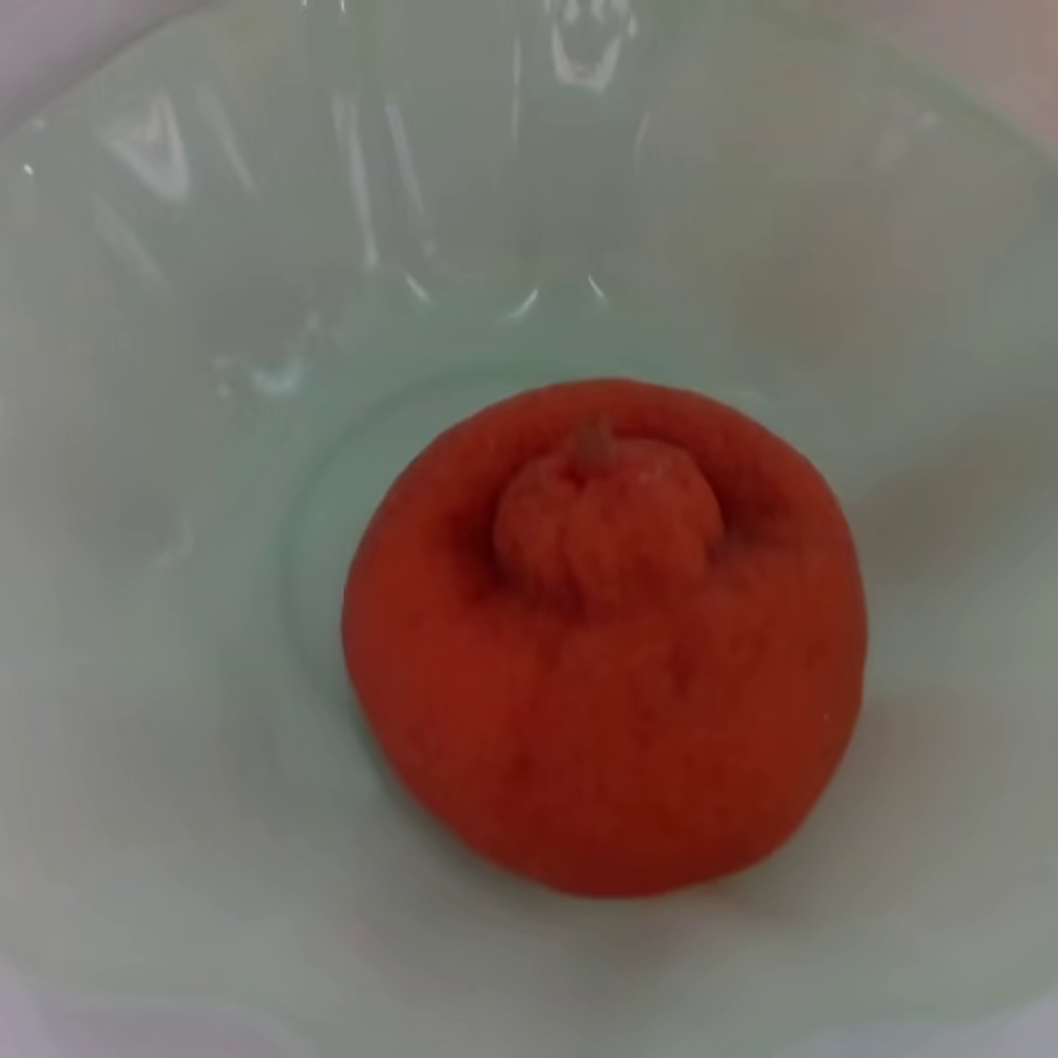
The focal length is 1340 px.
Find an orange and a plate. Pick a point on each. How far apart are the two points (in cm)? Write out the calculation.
Orange: at (607, 633), depth ≈ 19.0 cm
Plate: at (49, 549), depth ≈ 23.9 cm
Offset across the image ≈ 9.5 cm
Depth offset = 23.9 − 19.0 = 4.9 cm
Total distance = √(offset across the image² + depth offset²) = √(9.5² + 4.9²) = 10.7 cm
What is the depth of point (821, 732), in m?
0.20
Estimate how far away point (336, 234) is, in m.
0.28
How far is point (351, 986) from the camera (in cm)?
20.5
